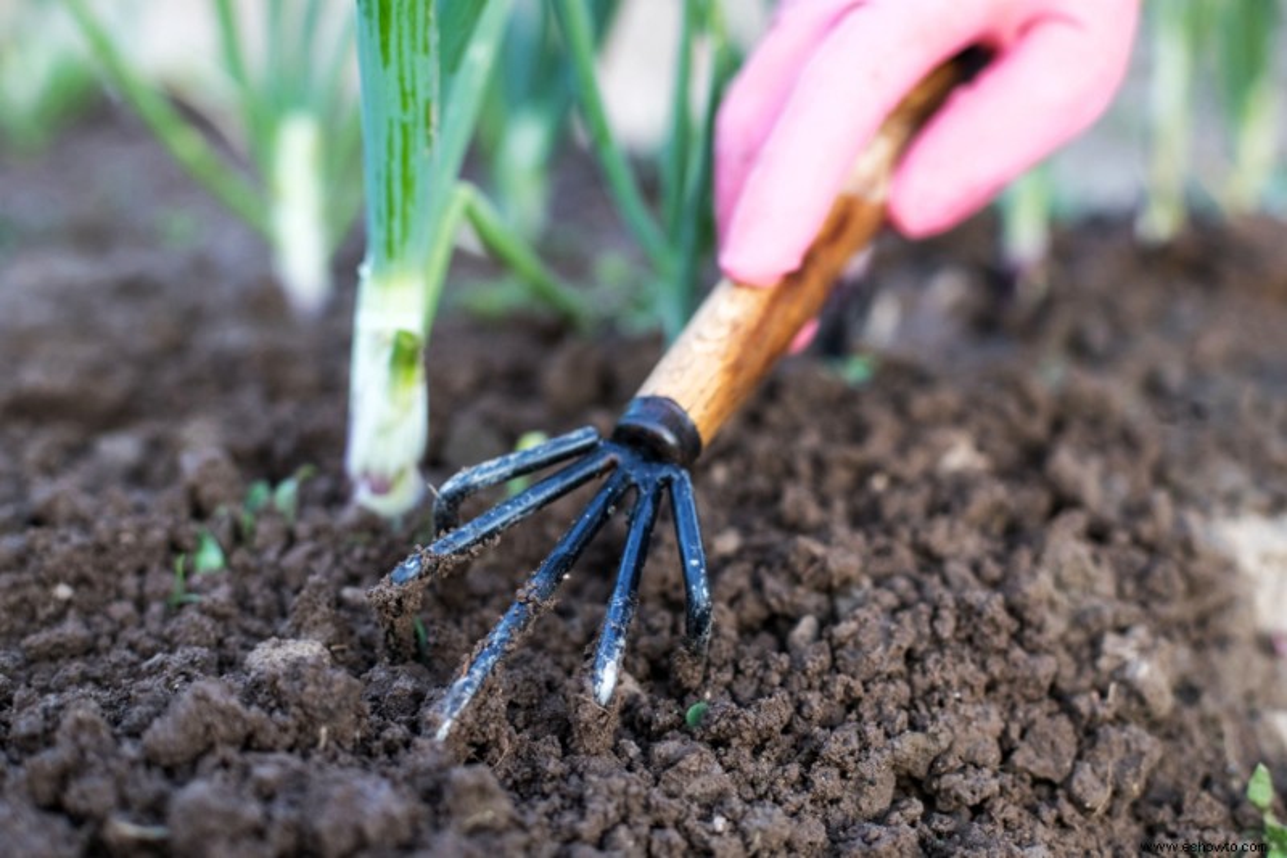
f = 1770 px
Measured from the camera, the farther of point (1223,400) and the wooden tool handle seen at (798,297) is point (1223,400).
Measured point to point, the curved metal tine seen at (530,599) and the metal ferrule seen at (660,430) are 61 millimetres apart.
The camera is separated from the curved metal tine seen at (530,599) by 468 millimetres.
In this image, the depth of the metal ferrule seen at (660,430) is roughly 490 millimetres.
